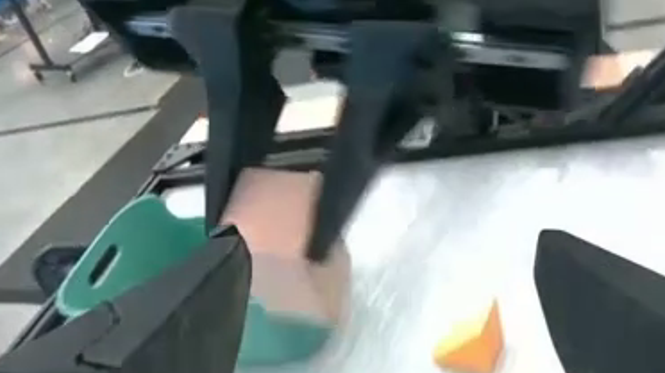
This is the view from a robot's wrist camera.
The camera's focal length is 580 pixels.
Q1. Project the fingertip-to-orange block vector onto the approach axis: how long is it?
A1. 8.6 inches

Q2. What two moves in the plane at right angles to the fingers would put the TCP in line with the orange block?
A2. Right: 2.8 inches, down: 7.9 inches

